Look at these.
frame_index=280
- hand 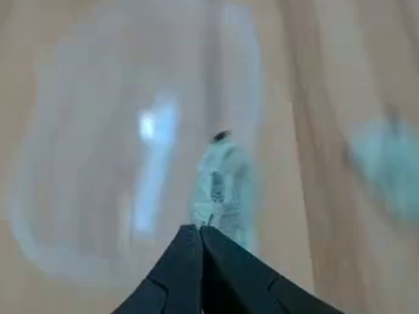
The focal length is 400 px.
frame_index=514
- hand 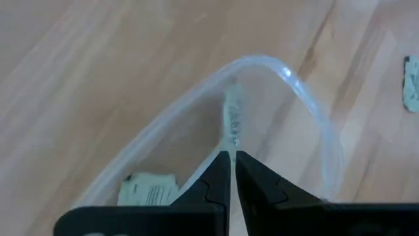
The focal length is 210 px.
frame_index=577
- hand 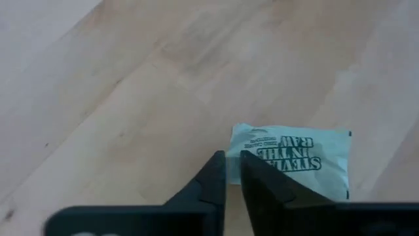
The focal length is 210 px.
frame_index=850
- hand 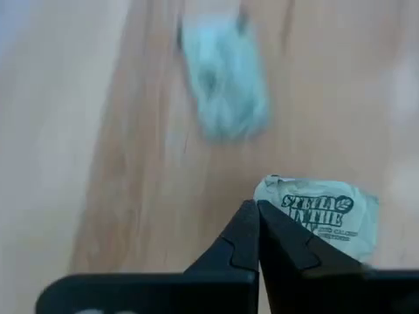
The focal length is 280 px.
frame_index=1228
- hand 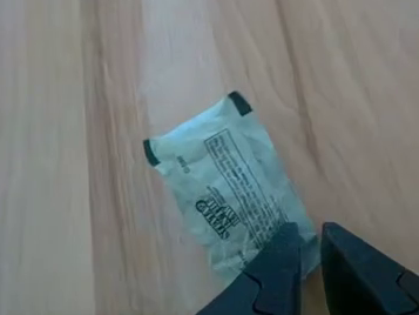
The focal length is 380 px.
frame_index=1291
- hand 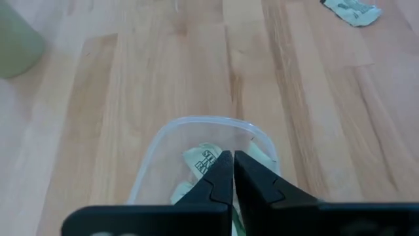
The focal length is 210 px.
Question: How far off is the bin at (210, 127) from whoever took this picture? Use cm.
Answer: about 20.6 centimetres

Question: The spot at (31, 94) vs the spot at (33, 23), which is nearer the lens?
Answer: the spot at (31, 94)

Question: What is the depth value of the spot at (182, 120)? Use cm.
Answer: about 21.4 centimetres

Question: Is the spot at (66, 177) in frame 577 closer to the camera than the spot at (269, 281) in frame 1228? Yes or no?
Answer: no

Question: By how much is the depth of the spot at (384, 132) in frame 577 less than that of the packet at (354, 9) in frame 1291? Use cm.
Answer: 12.1 centimetres

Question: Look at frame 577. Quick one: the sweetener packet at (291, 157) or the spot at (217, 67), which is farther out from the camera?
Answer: the spot at (217, 67)

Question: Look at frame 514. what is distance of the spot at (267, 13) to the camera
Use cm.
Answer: about 15.8 centimetres

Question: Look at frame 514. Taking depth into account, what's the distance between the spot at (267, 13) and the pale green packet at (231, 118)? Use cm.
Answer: about 8.7 centimetres

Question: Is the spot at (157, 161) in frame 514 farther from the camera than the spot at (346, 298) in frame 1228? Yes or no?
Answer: yes

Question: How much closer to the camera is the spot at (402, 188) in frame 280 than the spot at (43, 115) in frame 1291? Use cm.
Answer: 3.9 centimetres

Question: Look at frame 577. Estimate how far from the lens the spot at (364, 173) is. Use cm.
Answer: about 10.9 centimetres

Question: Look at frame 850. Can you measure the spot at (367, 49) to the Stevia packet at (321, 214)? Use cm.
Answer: about 9.9 centimetres

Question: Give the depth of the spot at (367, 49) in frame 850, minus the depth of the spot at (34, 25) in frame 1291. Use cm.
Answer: -16.5 centimetres

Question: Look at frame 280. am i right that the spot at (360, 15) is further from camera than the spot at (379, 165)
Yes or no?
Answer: yes

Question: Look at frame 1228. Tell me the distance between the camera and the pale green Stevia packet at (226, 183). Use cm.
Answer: about 10.3 centimetres

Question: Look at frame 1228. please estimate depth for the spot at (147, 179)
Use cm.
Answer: about 11.5 centimetres

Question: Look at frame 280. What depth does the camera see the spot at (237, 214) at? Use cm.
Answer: about 20.1 centimetres

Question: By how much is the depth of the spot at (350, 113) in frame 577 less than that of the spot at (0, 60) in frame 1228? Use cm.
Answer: 2.0 centimetres

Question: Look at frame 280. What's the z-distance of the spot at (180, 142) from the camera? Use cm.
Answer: about 22.1 centimetres

